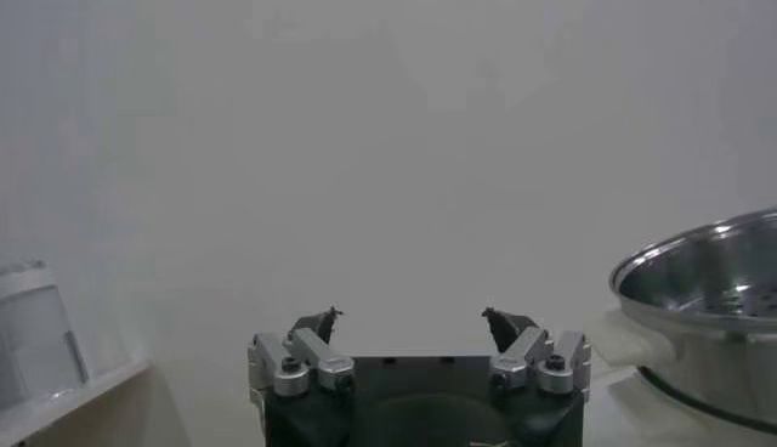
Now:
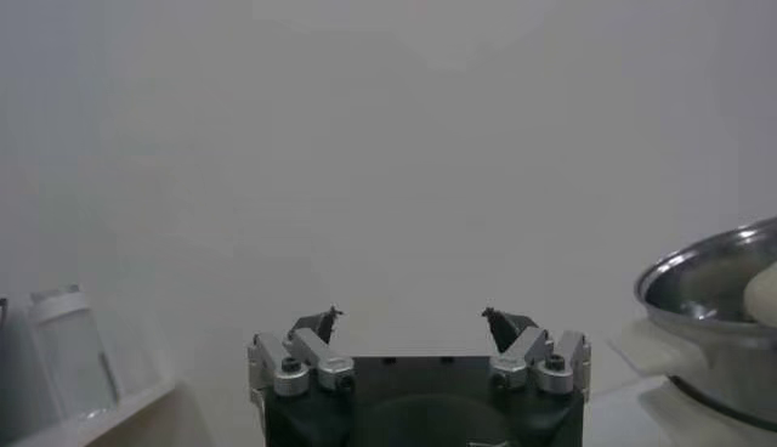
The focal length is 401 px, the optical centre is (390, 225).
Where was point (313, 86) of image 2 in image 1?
[296, 64]
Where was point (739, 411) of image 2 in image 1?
[703, 402]
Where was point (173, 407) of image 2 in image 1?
[143, 388]
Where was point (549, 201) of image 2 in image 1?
[532, 190]
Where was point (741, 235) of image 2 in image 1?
[716, 230]
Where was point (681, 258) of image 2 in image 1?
[657, 251]
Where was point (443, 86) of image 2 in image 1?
[430, 70]
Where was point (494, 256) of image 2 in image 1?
[475, 245]
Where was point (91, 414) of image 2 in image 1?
[56, 394]
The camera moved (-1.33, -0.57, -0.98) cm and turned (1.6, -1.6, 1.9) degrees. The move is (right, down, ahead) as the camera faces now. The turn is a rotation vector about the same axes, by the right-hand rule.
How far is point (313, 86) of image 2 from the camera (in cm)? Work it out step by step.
Match in image 1: (296, 64)
Lens distortion: small
Corrected for the turn = (296, 64) rotated by (-1.6, 1.6, -1.9) degrees = (304, 81)
Shift in x = 304 - 313 = -9 px, too small to triangulate
Depth ≈ 61.9 cm
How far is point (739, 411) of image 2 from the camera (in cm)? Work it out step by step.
Match in image 1: (703, 402)
Lens distortion: small
Corrected for the turn = (703, 402) rotated by (-1.6, 1.6, -1.9) degrees = (732, 409)
Shift in x = 732 - 739 = -7 px, too small to triangulate
Depth ≈ 28.0 cm
